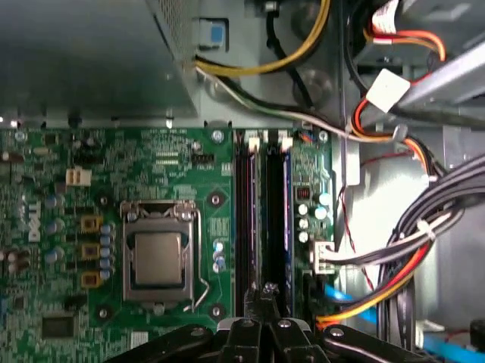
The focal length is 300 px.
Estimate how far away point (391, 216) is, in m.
0.224
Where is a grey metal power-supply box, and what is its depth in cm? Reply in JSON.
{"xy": [92, 53], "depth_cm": 11.5}
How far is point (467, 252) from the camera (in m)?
0.229
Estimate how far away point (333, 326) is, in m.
0.100
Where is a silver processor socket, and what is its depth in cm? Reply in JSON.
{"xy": [158, 258], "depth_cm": 19.6}
